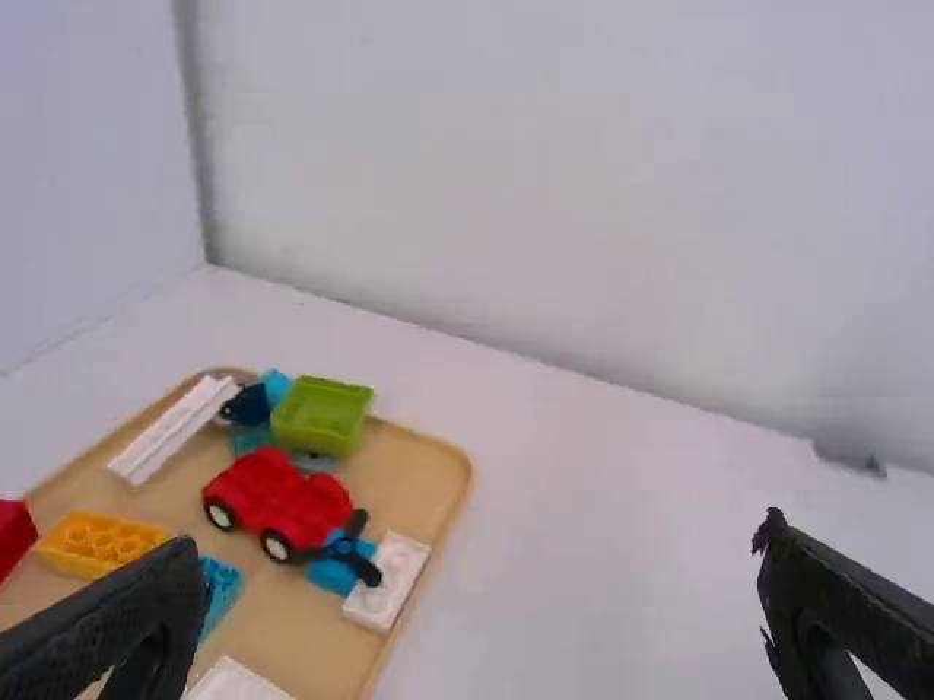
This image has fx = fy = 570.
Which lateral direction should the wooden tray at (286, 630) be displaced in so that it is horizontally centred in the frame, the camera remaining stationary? right
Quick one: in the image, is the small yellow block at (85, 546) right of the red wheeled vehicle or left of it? left
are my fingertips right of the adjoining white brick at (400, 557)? yes
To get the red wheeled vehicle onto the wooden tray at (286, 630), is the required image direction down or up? down
